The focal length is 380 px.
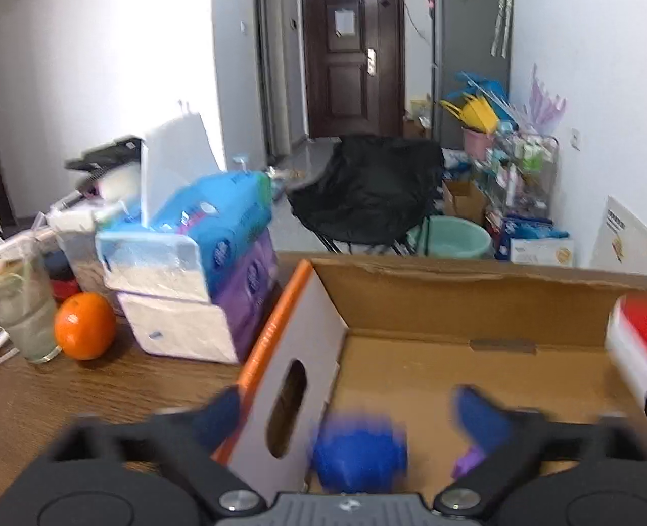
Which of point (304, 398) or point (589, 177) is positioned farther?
point (589, 177)

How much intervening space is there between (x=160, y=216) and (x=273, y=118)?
3.63m

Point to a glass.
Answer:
[20, 309]

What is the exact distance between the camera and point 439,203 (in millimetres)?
2271

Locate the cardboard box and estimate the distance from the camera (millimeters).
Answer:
(455,289), 270 millimeters

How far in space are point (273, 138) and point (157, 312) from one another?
3.53 metres

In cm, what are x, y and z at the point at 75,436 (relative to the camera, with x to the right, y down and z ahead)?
(-6.5, 4.2, 7.4)

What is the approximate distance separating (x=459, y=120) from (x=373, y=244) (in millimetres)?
1636

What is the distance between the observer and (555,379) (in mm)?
244

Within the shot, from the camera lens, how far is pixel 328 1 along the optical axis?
363.8 cm

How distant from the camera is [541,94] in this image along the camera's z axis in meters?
1.71

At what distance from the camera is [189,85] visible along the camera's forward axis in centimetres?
227.8

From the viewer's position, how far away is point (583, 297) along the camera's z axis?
247 millimetres

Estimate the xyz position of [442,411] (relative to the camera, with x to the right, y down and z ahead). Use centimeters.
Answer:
(8.1, 10.1, 23.6)

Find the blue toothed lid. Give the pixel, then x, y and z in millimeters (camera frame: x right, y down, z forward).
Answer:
[360,458], at (18, 100, 175)

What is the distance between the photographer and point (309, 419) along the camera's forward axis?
222 millimetres

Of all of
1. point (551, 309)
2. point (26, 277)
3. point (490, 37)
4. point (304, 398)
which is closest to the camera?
point (304, 398)

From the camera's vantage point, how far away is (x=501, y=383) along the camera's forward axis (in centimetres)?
25.1

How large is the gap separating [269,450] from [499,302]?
0.650 ft

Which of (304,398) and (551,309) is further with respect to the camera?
(551,309)
